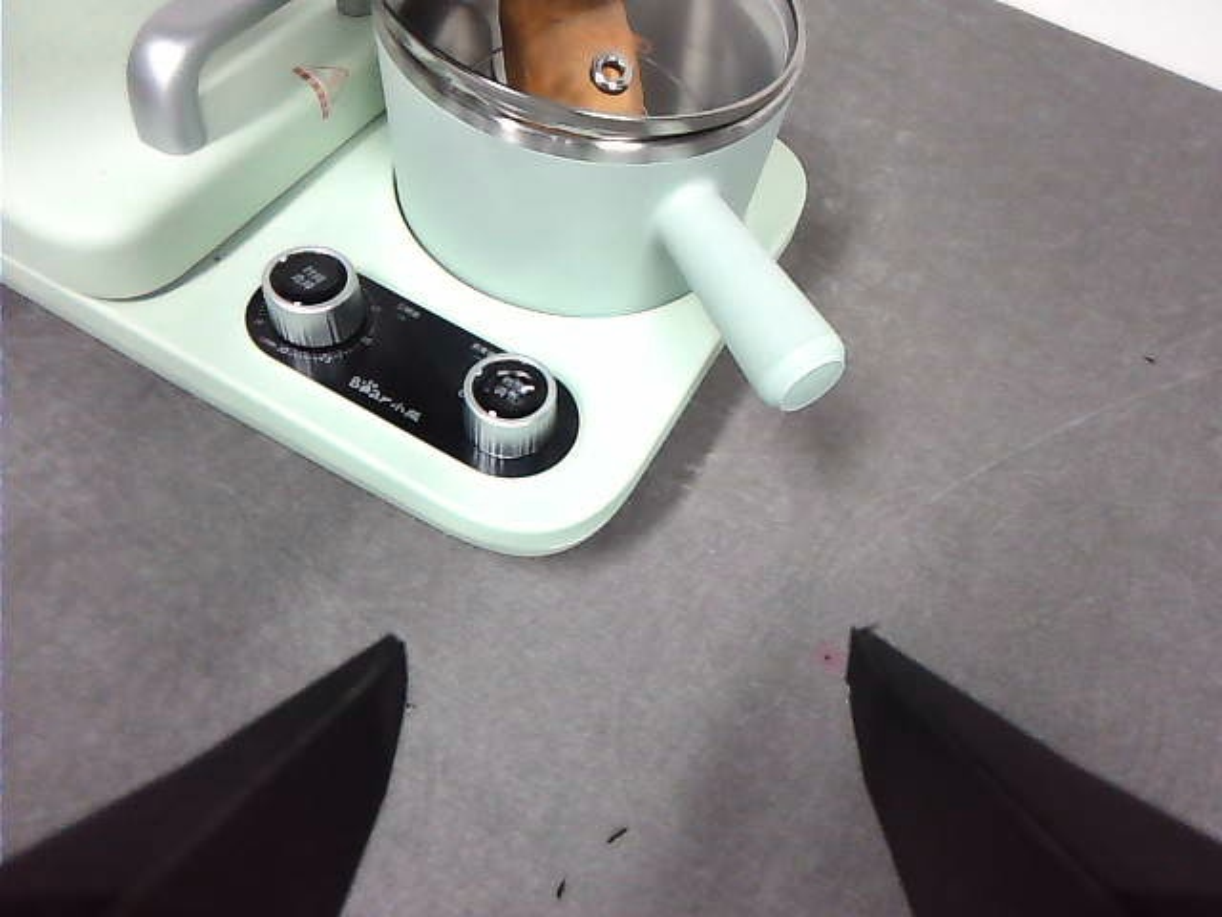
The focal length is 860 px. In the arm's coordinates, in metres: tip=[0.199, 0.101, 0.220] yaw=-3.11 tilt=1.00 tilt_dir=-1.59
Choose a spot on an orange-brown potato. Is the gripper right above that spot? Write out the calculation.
Orange-brown potato: pixel (554, 37)
Spot straight below the gripper: (574, 904)
Gap right in the image ≈ -0.024 m
Gap up in the image ≈ 0.259 m
Image right, in the arm's axes = (cos(yaw), sin(yaw)) = (cos(-3.11), sin(-3.11)) = (-1.000, -0.032)
Image up, in the arm's axes = (-sin(yaw), cos(yaw)) = (0.032, -1.000)
Move = gap right * image right + gap up * image up = -0.024 * (-1.000, -0.032) + 0.259 * (0.032, -1.000) = (0.032, -0.258) m
Target = tip + move = (0.199, 0.101) + (0.032, -0.258) = (0.231, -0.157) m
Distance to move = sqrt(0.032^2 + (-0.258)^2) = 0.260 m
Lined up (within 0.02 m)? 0.260 >= 0.02, so no
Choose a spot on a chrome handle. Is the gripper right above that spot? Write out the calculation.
Chrome handle: pixel (180, 37)
Spot straight below the gripper: (574, 904)
Gap right in the image ≈ -0.153 m
Gap up in the image ≈ 0.247 m
Image right, in the arm's axes = (cos(yaw), sin(yaw)) = (cos(-3.11), sin(-3.11)) = (-1.000, -0.032)
Image up, in the arm's axes = (-sin(yaw), cos(yaw)) = (0.032, -1.000)
Move = gap right * image right + gap up * image up = -0.153 * (-1.000, -0.032) + 0.247 * (0.032, -1.000) = (0.161, -0.242) m
Target = tip + move = (0.199, 0.101) + (0.161, -0.242) = (0.360, -0.141) m
Distance to move = sqrt(0.161^2 + (-0.242)^2) = 0.291 m
Lined up (within 0.02 m)? 0.291 >= 0.02, so no
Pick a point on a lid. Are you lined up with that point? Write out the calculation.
Lid: pixel (587, 67)
Spot straight below the gripper: (574, 904)
Gap right in the image ≈ -0.011 m
Gap up in the image ≈ 0.248 m
Image right, in the arm's axes = (cos(yaw), sin(yaw)) = (cos(-3.11), sin(-3.11)) = (-1.000, -0.032)
Image up, in the arm's axes = (-sin(yaw), cos(yaw)) = (0.032, -1.000)
Move = gap right * image right + gap up * image up = -0.011 * (-1.000, -0.032) + 0.248 * (0.032, -1.000) = (0.019, -0.248) m
Target = tip + move = (0.199, 0.101) + (0.019, -0.248) = (0.218, -0.147) m
Distance to move = sqrt(0.019^2 + (-0.248)^2) = 0.249 m
Lined up (within 0.02 m)? 0.249 >= 0.02, so no
